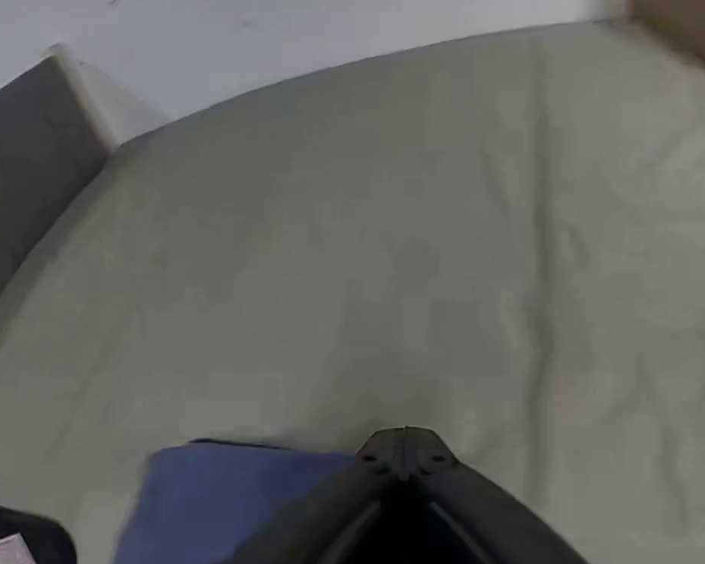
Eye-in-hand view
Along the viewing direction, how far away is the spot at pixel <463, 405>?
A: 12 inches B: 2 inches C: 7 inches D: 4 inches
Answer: A
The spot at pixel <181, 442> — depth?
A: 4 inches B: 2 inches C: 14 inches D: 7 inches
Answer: C
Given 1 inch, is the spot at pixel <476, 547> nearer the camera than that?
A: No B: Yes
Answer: A
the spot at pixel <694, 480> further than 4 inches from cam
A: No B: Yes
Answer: B
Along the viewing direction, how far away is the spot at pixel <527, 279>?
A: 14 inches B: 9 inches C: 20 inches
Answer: A
